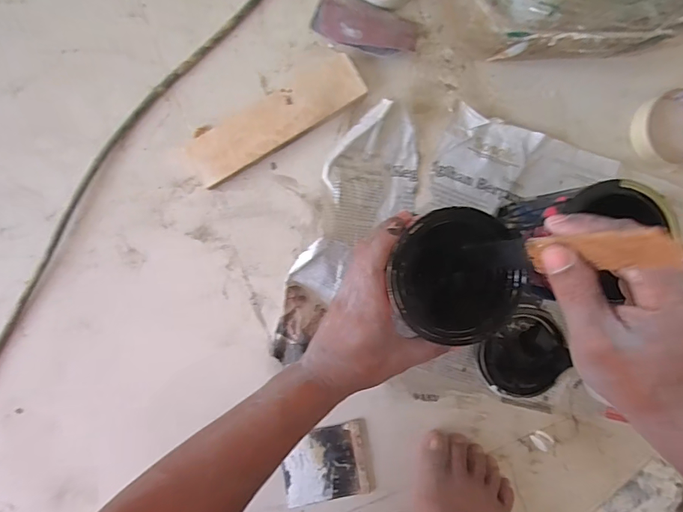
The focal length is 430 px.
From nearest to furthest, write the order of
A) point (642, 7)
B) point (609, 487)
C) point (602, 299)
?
point (602, 299) < point (642, 7) < point (609, 487)

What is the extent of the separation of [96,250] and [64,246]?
0.100ft

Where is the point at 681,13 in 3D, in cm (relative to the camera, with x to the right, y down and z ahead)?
(26.6, -19.0, 33.6)

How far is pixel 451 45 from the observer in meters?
0.46

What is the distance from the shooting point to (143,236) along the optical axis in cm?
43.5

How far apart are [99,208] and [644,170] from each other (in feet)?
1.91

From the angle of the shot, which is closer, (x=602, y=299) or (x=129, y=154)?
(x=602, y=299)

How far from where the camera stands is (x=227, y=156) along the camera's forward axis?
0.42 metres

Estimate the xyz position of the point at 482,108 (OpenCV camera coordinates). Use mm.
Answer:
(155, -163, 472)

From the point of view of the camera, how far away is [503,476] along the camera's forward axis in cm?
47.7

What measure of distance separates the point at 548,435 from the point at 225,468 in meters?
0.36

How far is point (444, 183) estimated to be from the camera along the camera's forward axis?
0.46m

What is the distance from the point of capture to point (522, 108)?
47.5 centimetres

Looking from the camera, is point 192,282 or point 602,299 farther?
point 192,282

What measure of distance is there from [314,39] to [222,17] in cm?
9.5

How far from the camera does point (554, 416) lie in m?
0.48

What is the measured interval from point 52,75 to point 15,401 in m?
0.33

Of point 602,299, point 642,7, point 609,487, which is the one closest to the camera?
point 602,299

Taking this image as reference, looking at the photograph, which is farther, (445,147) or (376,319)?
(445,147)

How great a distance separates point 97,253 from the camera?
42.8cm

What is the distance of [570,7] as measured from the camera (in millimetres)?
323

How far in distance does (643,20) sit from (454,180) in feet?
0.66

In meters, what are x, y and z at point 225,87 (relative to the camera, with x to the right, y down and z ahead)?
(-0.118, -0.172, 0.436)
